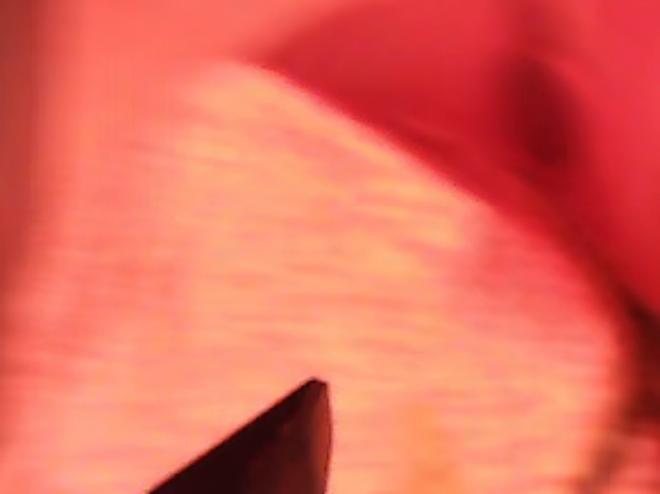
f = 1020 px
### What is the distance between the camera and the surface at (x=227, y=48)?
It's about 26.5 centimeters away.

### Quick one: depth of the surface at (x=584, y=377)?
15.9 centimeters.

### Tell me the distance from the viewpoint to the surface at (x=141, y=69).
Depth: 29.0 centimeters.

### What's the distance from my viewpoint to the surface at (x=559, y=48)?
About 19.8 centimeters.

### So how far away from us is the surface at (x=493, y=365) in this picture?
Roughly 16.9 centimeters.

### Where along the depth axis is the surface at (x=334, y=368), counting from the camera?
The camera is 19.1 centimeters from the surface at (x=334, y=368).

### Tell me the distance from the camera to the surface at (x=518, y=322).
Around 16.5 centimeters.

